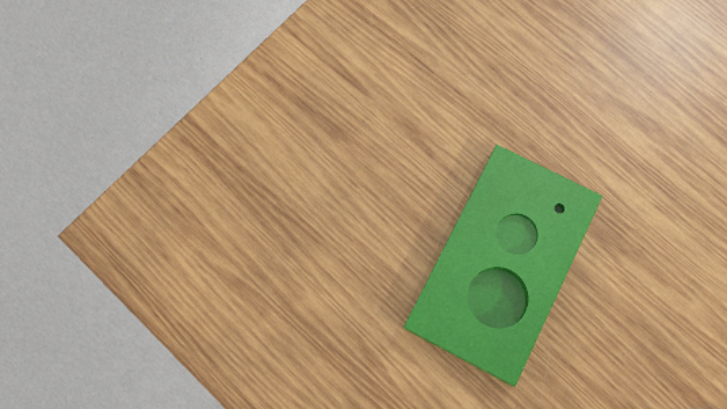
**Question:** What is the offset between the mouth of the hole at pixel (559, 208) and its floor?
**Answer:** 0.7 cm

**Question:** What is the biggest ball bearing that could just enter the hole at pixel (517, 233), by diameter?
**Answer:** 2.6 cm

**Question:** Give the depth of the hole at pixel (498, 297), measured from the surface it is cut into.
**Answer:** 1.1 cm

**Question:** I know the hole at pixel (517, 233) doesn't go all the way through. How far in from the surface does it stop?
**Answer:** 0.5 cm

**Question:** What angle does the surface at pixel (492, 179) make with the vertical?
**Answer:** 90 deg

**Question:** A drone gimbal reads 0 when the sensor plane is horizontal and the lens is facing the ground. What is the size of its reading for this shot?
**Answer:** 13 deg

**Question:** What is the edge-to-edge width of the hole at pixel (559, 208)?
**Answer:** 0.7 cm

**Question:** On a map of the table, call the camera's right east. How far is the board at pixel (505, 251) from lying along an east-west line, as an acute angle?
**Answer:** 62 deg

